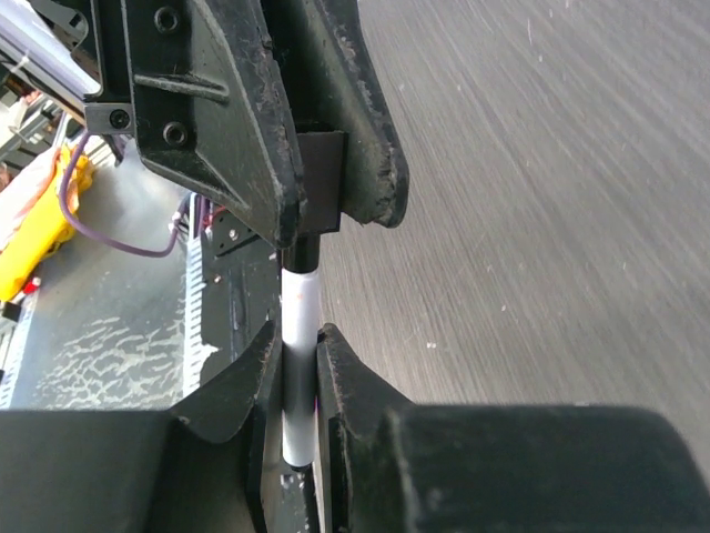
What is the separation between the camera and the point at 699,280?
30.0cm

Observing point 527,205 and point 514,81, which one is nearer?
point 527,205

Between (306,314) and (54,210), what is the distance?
745 millimetres

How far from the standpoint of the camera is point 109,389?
521mm

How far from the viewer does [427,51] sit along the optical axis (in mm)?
525

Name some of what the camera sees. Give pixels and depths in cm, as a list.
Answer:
- white pen (298, 322): 12.1 cm
- black cap (321, 183): 10.4 cm

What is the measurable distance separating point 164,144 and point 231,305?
0.368 m

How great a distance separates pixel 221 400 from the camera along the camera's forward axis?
0.269 ft

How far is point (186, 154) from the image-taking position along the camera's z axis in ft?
0.428

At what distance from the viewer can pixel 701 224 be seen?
314 millimetres

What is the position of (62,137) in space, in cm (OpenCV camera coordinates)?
(-68.7, -30.5, 106.4)

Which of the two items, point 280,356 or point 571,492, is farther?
point 280,356

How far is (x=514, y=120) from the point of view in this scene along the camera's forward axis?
1.392 feet

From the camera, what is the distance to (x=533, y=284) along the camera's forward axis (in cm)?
34.7

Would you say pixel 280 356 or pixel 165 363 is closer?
pixel 280 356

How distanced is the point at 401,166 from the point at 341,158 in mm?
15

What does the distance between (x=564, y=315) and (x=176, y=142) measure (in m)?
0.278

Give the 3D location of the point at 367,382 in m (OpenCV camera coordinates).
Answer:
(0.002, 0.023, 0.094)
